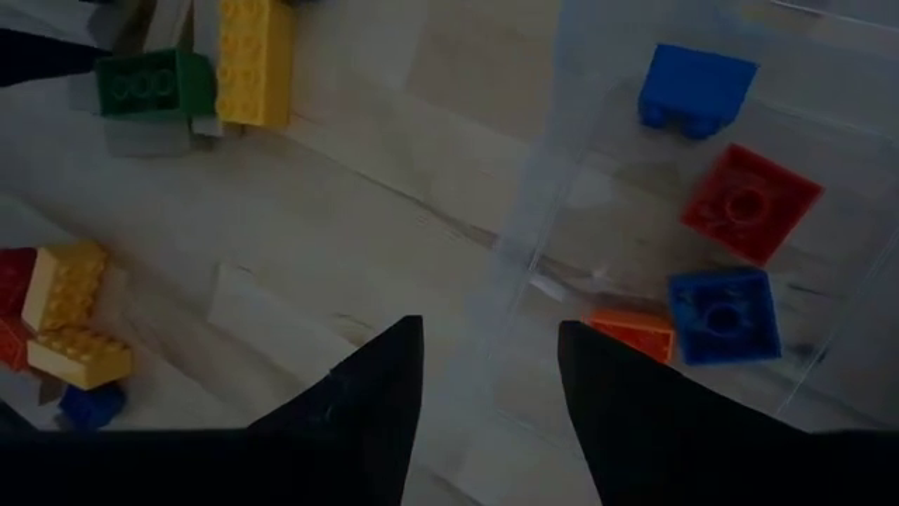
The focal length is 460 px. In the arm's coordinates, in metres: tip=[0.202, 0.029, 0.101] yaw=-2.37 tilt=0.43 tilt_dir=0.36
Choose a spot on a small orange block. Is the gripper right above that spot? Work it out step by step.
Small orange block: at (644, 331)
Where the gripper would land: (570, 253)
Offset right in the picture ≈ 0.034 m
Offset up in the picture ≈ -0.024 m
Picture right, in the arm's axes = (cos(yaw), sin(yaw)) = (cos(-2.37), sin(-2.37)) = (-0.717, -0.697)
Picture up, in the arm's axes = (-sin(yaw), cos(yaw)) = (0.697, -0.717)
Move = offset right × picture right + offset up × picture up = 0.034 × (-0.717, -0.697) + (-0.024) × (0.697, -0.717) = (-0.041, -0.006) m
New position = tip + move = (0.202, 0.029) + (-0.041, -0.006) = (0.161, 0.023) m
Length of the move = √((-0.041)² + (-0.006)²) = 0.041 m
Lined up (within 0.02 m)? 0.041 ≥ 0.02, so no
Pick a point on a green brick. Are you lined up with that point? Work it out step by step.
Green brick: at (155, 85)
Where the gripper would land: (570, 253)
Offset right in the picture ≈ -0.212 m
Offset up in the picture ≈ 0.081 m
Picture right, in the arm's axes = (cos(yaw), sin(yaw)) = (cos(-2.37), sin(-2.37)) = (-0.717, -0.697)
Picture up, in the arm's axes = (-sin(yaw), cos(yaw)) = (0.697, -0.717)
Move = offset right × picture right + offset up × picture up = -0.212 × (-0.717, -0.697) + 0.081 × (0.697, -0.717) = (0.208, 0.090) m
New position = tip + move = (0.202, 0.029) + (0.208, 0.090) = (0.410, 0.119) m
Length of the move = √(0.208² + 0.090²) = 0.227 m
Lined up (within 0.02 m)? 0.227 ≥ 0.02, so no
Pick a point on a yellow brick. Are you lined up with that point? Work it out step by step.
Yellow brick: at (257, 26)
Where the gripper would land: (570, 253)
Offset right in the picture ≈ -0.157 m
Offset up in the picture ≈ 0.108 m
Picture right, in the arm's axes = (cos(yaw), sin(yaw)) = (cos(-2.37), sin(-2.37)) = (-0.717, -0.697)
Picture up, in the arm's axes = (-sin(yaw), cos(yaw)) = (0.697, -0.717)
Move = offset right × picture right + offset up × picture up = -0.157 × (-0.717, -0.697) + 0.108 × (0.697, -0.717) = (0.188, 0.032) m
New position = tip + move = (0.202, 0.029) + (0.188, 0.032) = (0.390, 0.061) m
Length of the move = √(0.188² + 0.032²) = 0.191 m
Lined up (within 0.02 m)? 0.191 ≥ 0.02, so no
